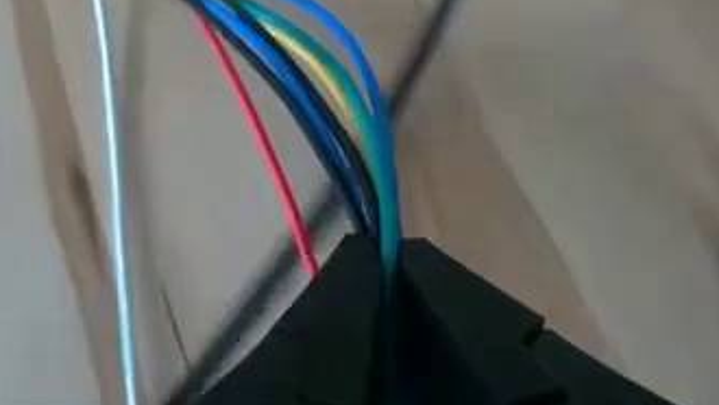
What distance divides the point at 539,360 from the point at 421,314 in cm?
1.8

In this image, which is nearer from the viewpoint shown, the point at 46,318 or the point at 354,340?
the point at 354,340

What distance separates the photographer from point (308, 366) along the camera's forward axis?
0.066 metres

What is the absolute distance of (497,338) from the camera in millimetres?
73

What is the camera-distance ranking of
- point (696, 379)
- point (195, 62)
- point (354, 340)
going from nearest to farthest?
point (354, 340), point (696, 379), point (195, 62)

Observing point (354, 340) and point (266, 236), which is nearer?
point (354, 340)

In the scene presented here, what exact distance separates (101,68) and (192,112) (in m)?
0.027

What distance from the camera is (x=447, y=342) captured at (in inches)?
2.96

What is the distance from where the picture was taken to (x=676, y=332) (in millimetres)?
146

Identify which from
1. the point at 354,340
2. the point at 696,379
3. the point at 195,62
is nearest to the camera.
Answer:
the point at 354,340

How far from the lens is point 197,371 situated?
0.147 m

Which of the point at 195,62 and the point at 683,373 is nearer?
the point at 683,373

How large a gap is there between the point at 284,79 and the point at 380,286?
3.32 inches

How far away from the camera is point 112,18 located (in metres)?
0.174

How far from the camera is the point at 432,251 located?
0.329ft

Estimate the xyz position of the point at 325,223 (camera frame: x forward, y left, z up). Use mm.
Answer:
(156, 8, -4)

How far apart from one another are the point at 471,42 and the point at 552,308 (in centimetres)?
6.4

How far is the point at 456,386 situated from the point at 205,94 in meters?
0.113

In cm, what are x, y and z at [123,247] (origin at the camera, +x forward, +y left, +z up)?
(15.6, 5.3, -1.0)

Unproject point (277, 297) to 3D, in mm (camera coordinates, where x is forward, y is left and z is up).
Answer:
(151, 18, -20)

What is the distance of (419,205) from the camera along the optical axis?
0.512 feet

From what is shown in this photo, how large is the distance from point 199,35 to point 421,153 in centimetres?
6.3

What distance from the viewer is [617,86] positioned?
0.533ft
